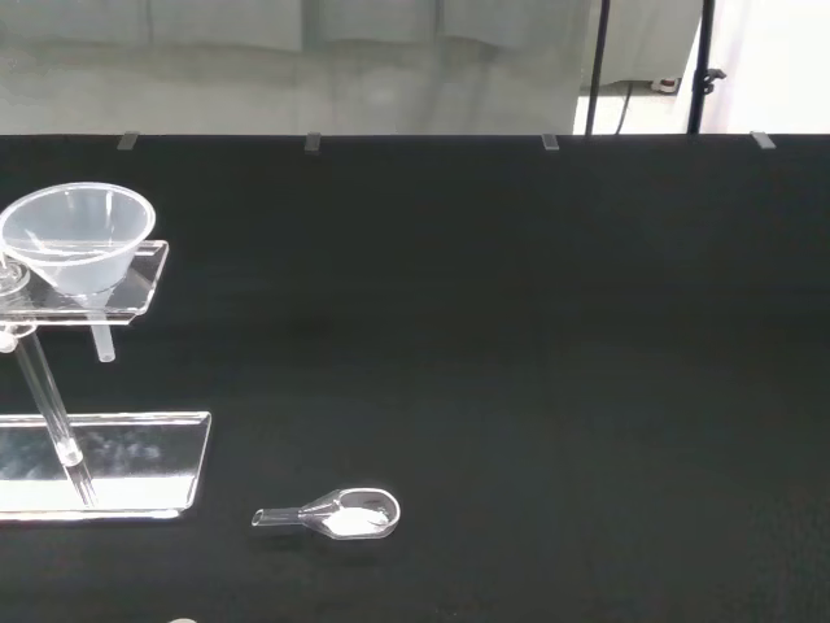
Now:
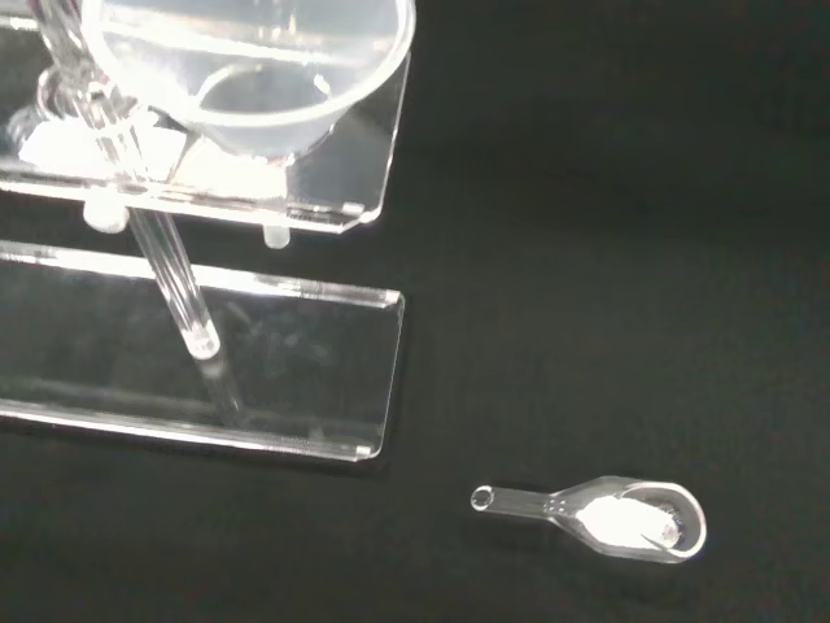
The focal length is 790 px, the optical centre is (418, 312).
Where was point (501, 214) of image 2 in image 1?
[279, 360]
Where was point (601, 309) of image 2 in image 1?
[343, 405]
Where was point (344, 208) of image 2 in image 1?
[128, 309]
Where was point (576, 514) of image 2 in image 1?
[317, 516]
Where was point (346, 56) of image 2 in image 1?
[129, 243]
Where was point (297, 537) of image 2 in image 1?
[133, 561]
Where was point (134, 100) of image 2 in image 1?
[23, 276]
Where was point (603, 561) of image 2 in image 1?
[340, 545]
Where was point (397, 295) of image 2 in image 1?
[206, 413]
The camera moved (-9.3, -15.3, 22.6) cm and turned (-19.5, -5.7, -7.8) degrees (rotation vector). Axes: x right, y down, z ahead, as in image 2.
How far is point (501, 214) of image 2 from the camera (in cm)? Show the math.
In image 1: (279, 360)
Lens distortion: small
With the camera's turn undone = (279, 360) rotated by (19.5, 5.7, 7.8) degrees = (369, 72)
Shift in y = 72 - 214 = -142 px
Pixels from centre = 72 - 312 = -240 px
Depth = (focal length * move down - pixels from centre * move ahead) / shift = (790 * (-15.3) - (-240) * 22.6) / (-142) = (-12087 - (-5424)) / (-142) = -6663 / (-142) = 46.9 cm
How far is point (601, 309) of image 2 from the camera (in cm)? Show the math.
In image 1: (343, 405)
Lens distortion: small
With the camera's turn undone = (343, 405) rotated by (19.5, 5.7, 7.8) degrees = (428, 128)
Shift in y = 128 - 309 = -181 px
Pixels from centre = 128 - 312 = -184 px
Depth = (focal length * move down - pixels from centre * move ahead) / shift = (790 * (-15.3) - (-184) * 22.6) / (-181) = (-12087 - (-4158.4)) / (-181) = -7928.6 / (-181) = 43.8 cm
